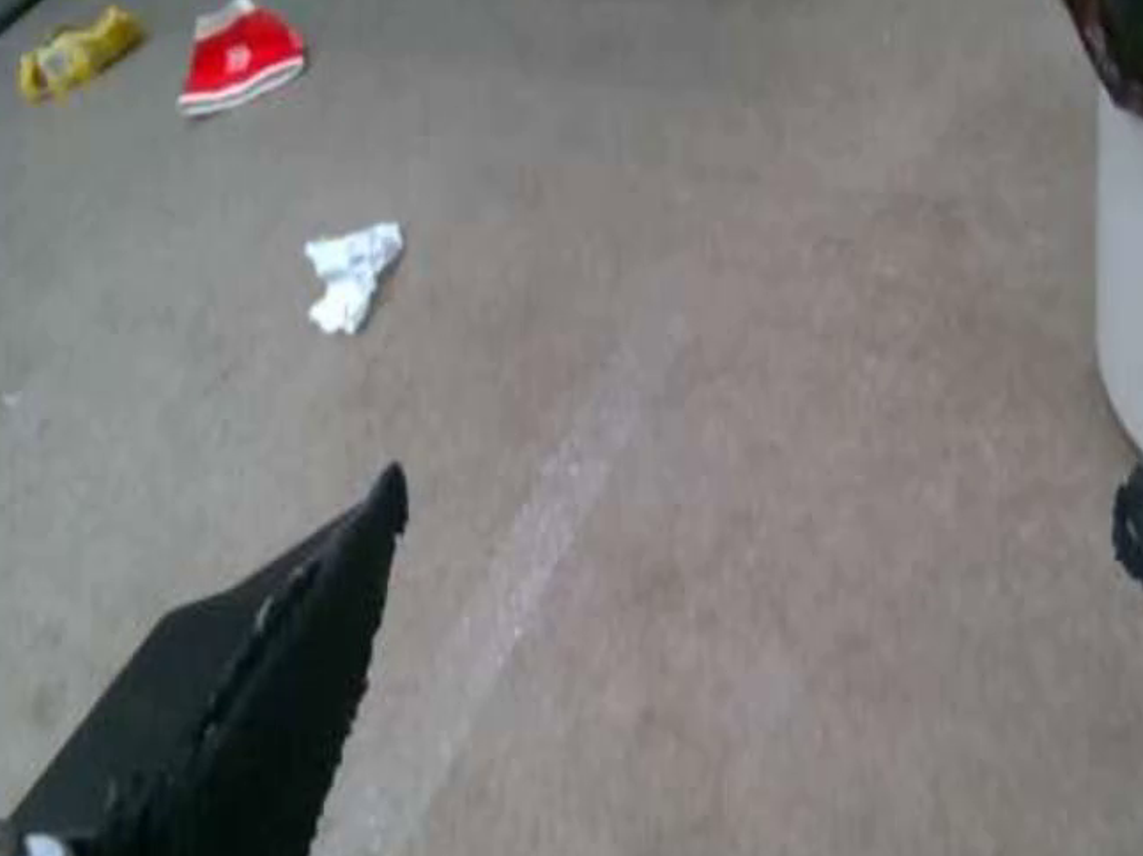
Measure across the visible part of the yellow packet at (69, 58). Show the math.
Physical span ≈ 19.5 cm
Endpoints: (18, 86), (138, 22)
Span in the image = sqrt((138 - 18)^2 + (86 - 22)^2) = 136 px
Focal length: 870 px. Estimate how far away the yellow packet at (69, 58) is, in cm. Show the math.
Depth = focal length * physical span / span in the image = 870 * 19.5 / 136 = 124.7 cm
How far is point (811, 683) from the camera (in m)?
0.46
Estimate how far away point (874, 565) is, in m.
0.49
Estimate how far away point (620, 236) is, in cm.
71.7
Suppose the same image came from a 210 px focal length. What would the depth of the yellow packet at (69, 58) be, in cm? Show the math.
Depth = focal length * physical span / span in the image = 210 * 19.5 / 136 = 30.1 cm
